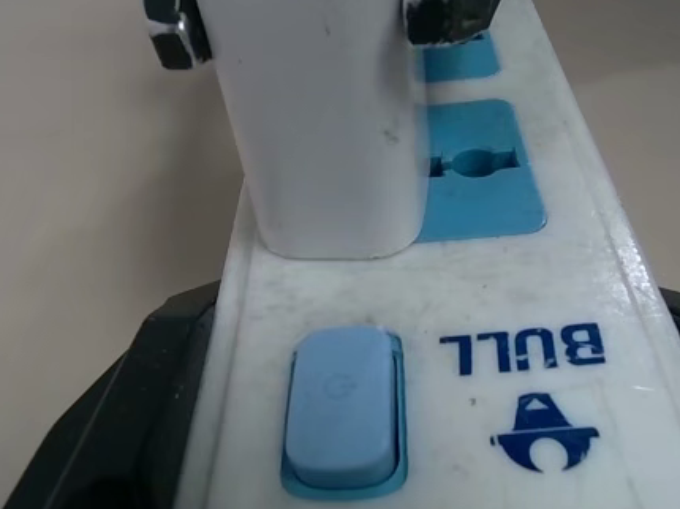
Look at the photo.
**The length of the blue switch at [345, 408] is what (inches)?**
Looks like 0.7 in.

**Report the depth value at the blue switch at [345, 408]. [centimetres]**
Roughly 6.5 cm from the viewpoint.

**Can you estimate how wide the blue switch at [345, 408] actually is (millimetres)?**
My estimate is 12 mm.

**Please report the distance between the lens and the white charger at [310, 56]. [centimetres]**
About 6.5 cm.

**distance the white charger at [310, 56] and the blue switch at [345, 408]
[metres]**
My estimate is 0.037 m.

